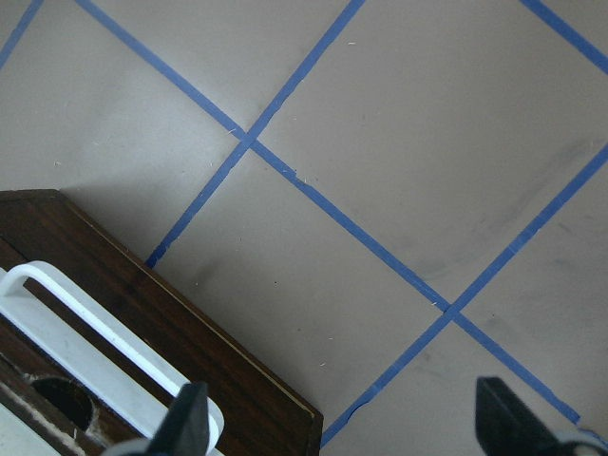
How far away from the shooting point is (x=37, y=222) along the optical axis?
0.369 m

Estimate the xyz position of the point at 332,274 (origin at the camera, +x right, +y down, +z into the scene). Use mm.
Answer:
(22, 46, 415)

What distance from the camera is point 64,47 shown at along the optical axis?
1.374 feet

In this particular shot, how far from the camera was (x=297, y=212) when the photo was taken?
411 millimetres

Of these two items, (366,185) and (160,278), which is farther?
(160,278)

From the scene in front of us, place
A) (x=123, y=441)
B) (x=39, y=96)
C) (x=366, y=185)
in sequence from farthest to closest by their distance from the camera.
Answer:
1. (x=39, y=96)
2. (x=366, y=185)
3. (x=123, y=441)

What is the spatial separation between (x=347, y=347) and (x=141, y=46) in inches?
13.57

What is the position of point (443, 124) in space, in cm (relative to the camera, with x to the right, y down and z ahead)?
(11.7, -8.8, 38.4)

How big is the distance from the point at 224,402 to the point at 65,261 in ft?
0.561

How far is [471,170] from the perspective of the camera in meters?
0.386

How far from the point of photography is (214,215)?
42.2 centimetres

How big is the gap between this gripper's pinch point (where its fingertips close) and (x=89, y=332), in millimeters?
225

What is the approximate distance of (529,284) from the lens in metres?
0.393

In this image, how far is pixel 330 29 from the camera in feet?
1.265

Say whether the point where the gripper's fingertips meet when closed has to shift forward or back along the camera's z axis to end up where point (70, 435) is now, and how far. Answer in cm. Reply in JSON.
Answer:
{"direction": "forward", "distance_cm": 7.7}

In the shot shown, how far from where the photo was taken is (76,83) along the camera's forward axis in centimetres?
42.2

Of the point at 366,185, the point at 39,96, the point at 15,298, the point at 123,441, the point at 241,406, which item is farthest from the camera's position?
the point at 39,96

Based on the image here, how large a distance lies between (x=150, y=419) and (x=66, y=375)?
0.189ft

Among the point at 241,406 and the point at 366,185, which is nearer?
the point at 241,406

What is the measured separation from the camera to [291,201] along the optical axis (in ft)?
1.348

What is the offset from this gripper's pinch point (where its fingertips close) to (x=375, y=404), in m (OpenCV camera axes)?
(0.053, 0.114, 0.267)

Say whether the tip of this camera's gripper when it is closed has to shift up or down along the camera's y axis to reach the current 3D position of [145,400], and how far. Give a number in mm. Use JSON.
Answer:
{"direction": "down", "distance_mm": 55}

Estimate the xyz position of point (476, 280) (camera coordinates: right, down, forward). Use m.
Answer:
(0.151, 0.050, 0.399)

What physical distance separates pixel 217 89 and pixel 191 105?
0.029 meters

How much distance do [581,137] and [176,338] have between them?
38.4 centimetres

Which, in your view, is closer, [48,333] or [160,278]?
[48,333]

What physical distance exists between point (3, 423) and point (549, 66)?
0.455 m
